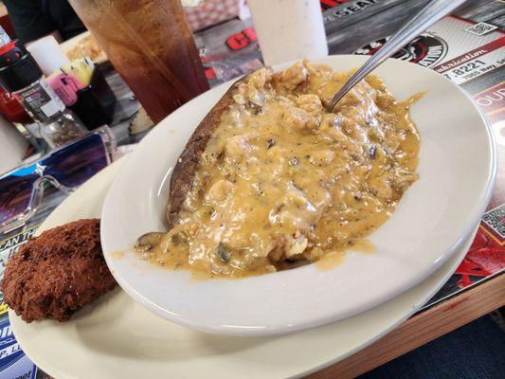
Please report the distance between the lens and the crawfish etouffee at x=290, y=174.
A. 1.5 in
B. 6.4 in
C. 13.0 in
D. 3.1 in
C. 13.0 in
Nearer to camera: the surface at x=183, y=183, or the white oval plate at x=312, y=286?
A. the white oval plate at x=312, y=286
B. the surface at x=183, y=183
A. the white oval plate at x=312, y=286
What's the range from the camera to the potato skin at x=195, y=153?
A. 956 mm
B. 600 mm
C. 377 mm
C. 377 mm
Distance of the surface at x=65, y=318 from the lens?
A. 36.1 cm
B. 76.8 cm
A. 36.1 cm
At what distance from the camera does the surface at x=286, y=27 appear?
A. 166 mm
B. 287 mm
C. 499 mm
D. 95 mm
C. 499 mm
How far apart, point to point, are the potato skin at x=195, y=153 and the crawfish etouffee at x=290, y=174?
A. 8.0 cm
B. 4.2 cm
A. 8.0 cm
